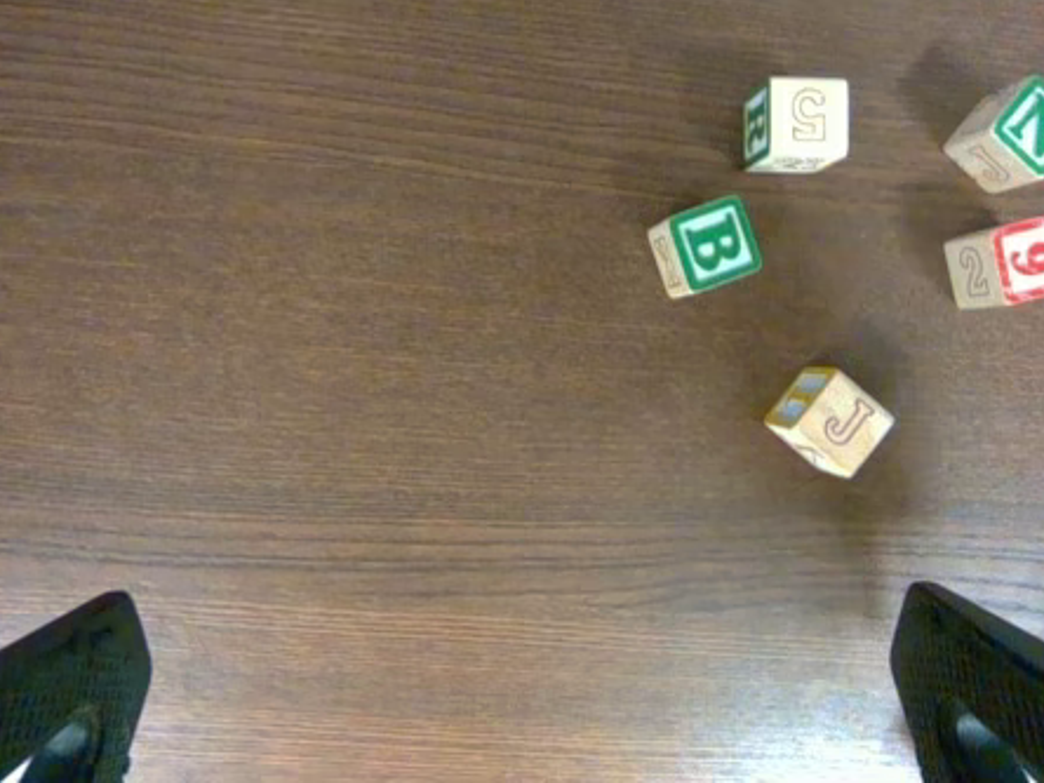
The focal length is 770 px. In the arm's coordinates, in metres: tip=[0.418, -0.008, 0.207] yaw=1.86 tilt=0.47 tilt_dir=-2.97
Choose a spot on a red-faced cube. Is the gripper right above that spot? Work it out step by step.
Red-faced cube: pixel (1007, 262)
Where the gripper would land: (490, 450)
Error right in the picture ≈ 0.199 m
Error up in the picture ≈ 0.076 m
Picture right, in the arm's axes = (cos(yaw), sin(yaw)) = (cos(1.86), sin(1.86)) = (-0.285, 0.958)
Picture up, in the arm's axes = (-sin(yaw), cos(yaw)) = (-0.958, -0.285)
Move = error right · picture right + error up · picture up = 0.199 · (-0.285, 0.958) + 0.076 · (-0.958, -0.285) = (-0.130, 0.169) m
Target = tip + move = (0.418, -0.008) + (-0.130, 0.169) = (0.288, 0.161) m
Distance to move = √((-0.130)² + 0.169²) = 0.213 m
Lined up (within 0.02 m)? 0.213 ≥ 0.02, so no
